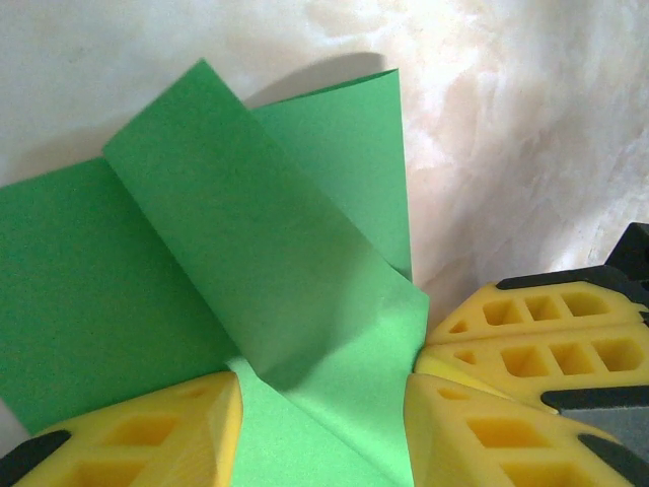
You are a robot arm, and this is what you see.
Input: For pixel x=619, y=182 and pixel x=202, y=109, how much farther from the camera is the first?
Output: About 17.2 centimeters
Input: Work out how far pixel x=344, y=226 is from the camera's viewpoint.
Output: About 8.7 centimeters
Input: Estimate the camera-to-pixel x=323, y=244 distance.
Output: About 8.6 centimeters
